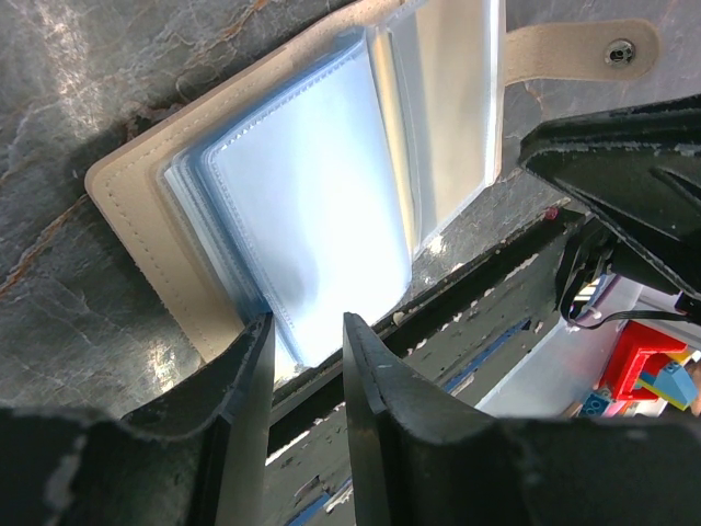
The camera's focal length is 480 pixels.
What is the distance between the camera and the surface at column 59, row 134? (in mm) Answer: ~90mm
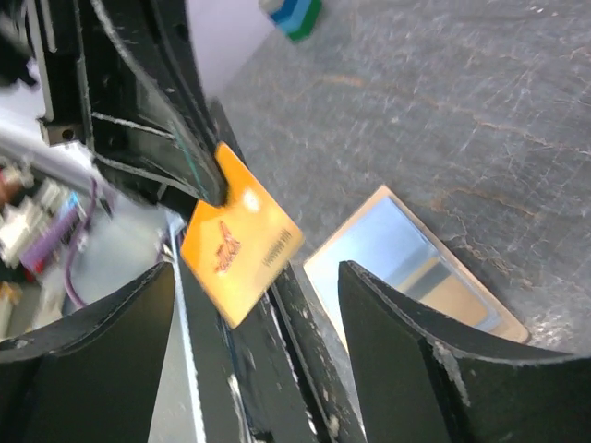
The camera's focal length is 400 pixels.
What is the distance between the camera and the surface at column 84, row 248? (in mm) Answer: ~817mm
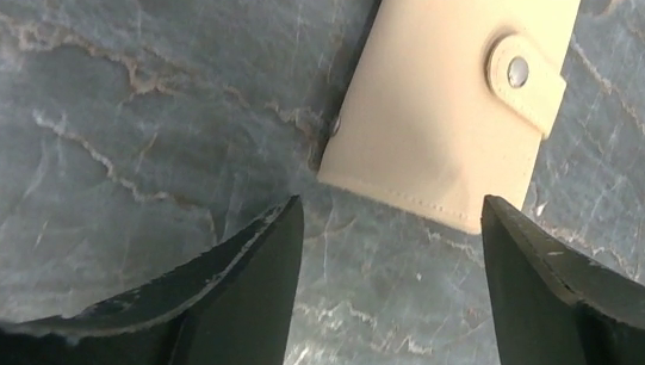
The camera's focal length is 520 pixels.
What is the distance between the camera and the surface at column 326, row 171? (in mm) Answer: ~150mm
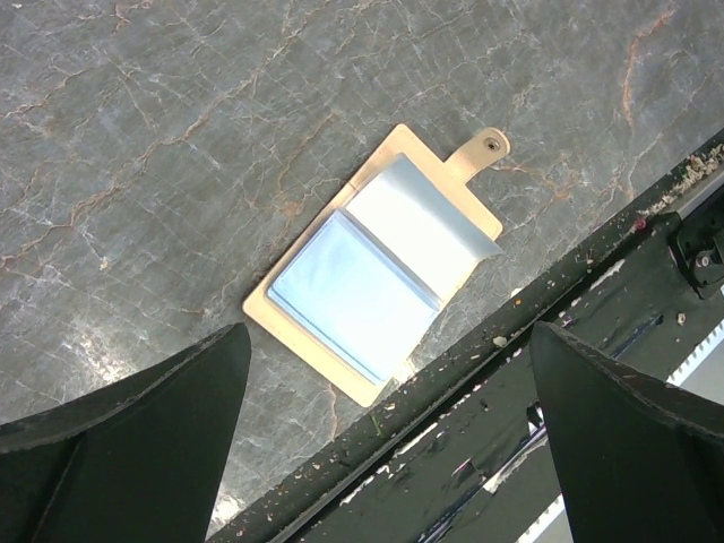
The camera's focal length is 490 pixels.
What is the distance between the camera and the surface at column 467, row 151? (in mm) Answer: ~325mm
